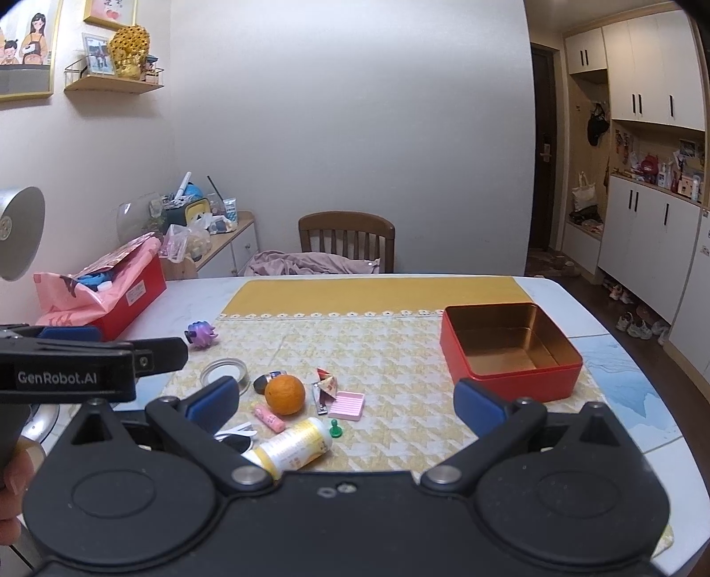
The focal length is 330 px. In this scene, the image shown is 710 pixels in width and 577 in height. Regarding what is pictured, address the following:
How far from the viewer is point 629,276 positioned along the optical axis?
1.797 metres

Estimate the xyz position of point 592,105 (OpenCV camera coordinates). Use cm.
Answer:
(231.8, -188.3, 206.7)

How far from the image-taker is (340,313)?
65.6cm

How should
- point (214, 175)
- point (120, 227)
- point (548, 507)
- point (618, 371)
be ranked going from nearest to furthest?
1. point (548, 507)
2. point (618, 371)
3. point (120, 227)
4. point (214, 175)

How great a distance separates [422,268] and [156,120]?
137.7cm

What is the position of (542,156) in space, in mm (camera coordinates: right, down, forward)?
(1831, -1389, 2518)

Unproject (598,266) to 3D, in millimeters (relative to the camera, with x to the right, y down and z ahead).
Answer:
(2113, -316, 2194)

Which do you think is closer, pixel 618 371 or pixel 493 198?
pixel 618 371

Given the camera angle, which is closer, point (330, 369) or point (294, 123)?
point (330, 369)

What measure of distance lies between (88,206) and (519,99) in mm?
1693

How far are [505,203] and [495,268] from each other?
32.1 centimetres

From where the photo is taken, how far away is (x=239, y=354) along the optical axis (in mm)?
551

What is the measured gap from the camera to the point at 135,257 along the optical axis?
706 mm

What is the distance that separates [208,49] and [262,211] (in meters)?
0.845

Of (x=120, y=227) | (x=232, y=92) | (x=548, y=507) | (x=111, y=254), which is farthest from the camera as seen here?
(x=232, y=92)

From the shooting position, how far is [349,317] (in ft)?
2.116

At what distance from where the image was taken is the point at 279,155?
129.7 cm

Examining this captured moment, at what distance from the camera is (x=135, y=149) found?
3.143 feet

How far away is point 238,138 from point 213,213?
1.163 ft

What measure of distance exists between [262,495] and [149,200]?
1257mm

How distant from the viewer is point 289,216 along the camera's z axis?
141.9 centimetres

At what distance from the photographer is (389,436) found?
0.382m

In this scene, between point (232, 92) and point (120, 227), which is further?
point (232, 92)
